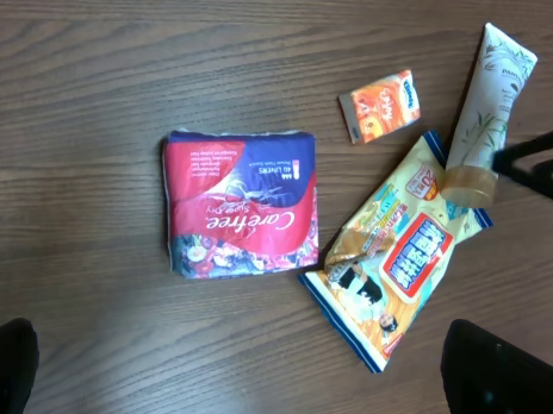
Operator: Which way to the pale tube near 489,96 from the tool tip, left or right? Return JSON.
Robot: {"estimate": "right"}
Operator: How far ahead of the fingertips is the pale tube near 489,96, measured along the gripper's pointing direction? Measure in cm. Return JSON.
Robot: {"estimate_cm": 34.3}
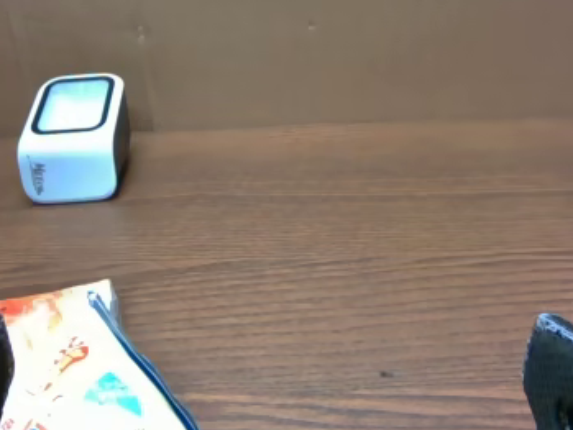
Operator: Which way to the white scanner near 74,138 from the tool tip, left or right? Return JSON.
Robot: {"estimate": "left"}
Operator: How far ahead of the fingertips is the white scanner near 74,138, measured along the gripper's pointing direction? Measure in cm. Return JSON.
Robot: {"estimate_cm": 37.3}
